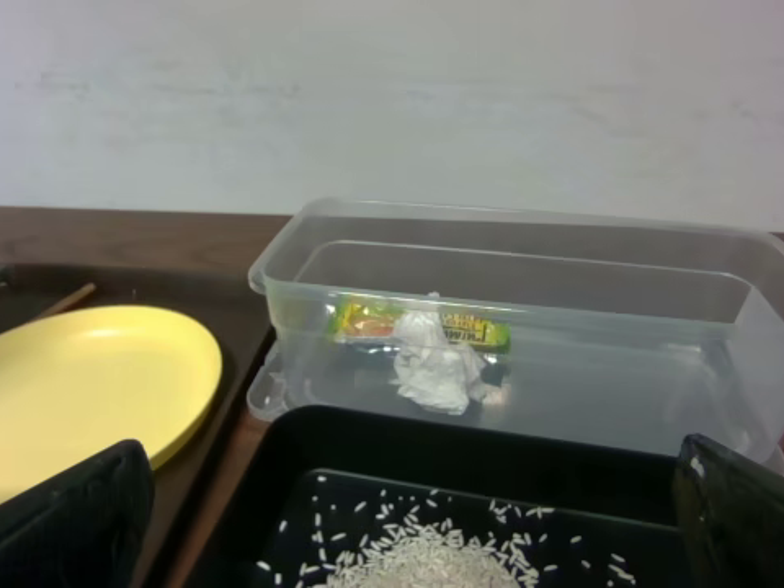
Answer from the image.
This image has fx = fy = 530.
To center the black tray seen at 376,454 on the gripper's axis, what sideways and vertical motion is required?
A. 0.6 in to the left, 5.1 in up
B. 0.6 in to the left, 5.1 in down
B. 0.6 in to the left, 5.1 in down
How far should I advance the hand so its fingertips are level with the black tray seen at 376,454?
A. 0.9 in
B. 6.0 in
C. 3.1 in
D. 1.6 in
B. 6.0 in
